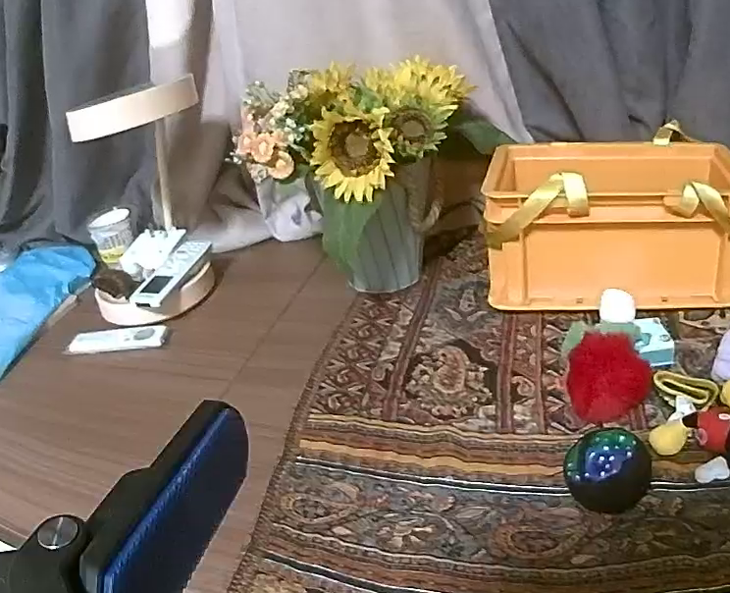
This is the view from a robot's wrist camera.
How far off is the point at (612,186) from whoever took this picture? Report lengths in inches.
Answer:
27.6
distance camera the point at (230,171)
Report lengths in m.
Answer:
0.970
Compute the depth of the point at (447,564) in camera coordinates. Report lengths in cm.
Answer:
38.4
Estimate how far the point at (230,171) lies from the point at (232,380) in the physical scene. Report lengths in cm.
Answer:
46.0
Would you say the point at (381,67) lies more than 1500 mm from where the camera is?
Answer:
No
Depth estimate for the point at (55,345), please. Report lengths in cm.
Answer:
74.3
